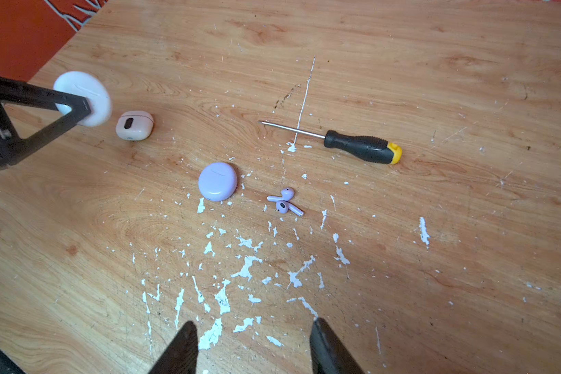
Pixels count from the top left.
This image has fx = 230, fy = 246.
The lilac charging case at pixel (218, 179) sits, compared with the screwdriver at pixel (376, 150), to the left in the photo.
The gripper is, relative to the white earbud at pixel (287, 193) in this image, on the left.
